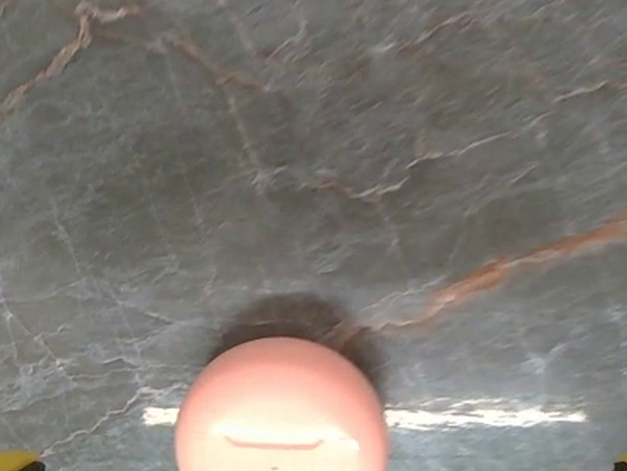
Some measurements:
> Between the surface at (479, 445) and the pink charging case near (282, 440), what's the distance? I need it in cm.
5.2 cm.
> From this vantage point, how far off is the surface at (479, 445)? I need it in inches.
5.9 in.
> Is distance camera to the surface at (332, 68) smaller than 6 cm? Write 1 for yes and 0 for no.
0
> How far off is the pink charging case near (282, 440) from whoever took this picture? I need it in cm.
13.1 cm.
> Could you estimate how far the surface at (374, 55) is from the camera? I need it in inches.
5.3 in.
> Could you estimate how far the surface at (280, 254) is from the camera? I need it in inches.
5.7 in.
